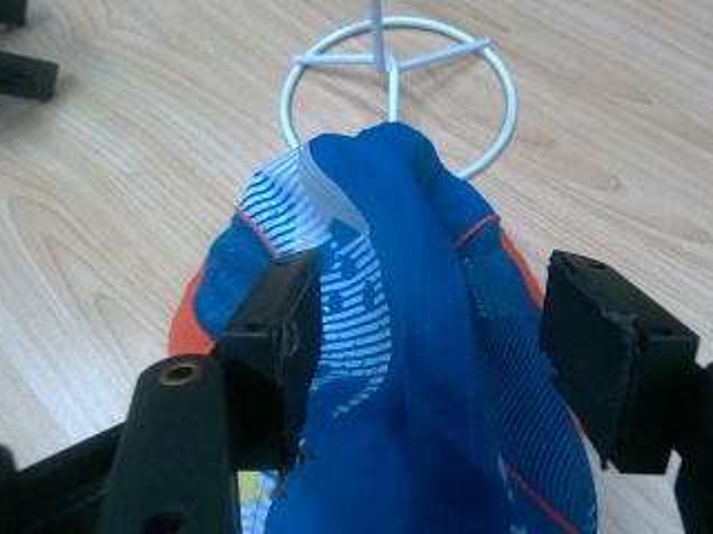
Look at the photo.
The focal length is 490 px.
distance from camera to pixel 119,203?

27.4 centimetres

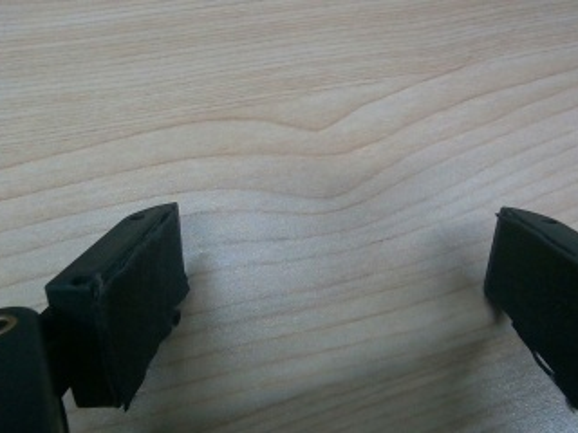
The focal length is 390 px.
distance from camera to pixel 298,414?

9.1 centimetres

